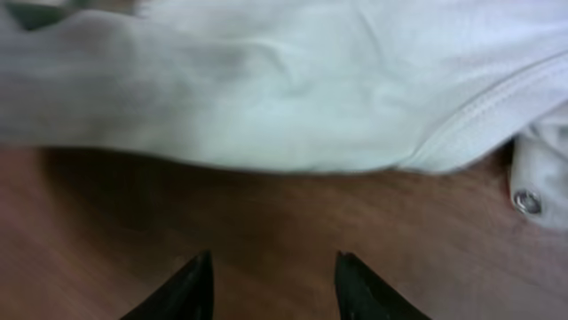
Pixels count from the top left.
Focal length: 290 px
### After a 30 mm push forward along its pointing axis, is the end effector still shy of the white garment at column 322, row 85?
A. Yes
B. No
A

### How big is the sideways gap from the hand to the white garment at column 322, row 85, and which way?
17 mm right

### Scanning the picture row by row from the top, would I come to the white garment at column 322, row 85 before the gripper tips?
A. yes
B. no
A

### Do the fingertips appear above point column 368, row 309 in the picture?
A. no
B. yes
B

